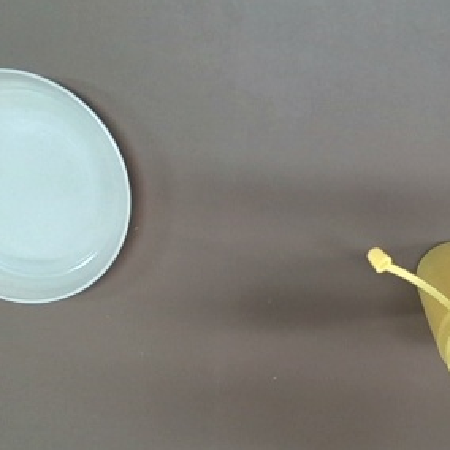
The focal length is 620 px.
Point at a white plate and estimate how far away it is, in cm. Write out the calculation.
Position in the image: (13, 179)
Edges: (15, 72), (15, 300)
Apparent span = 300 - 72 = 228 px
Real span: about 19.7 cm
Distance = focal length * real span / apparent span = 620 * 19.7 / 228 = 53.6 cm
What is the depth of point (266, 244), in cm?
54.2
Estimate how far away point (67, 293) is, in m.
0.542
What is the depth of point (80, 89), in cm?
51.0
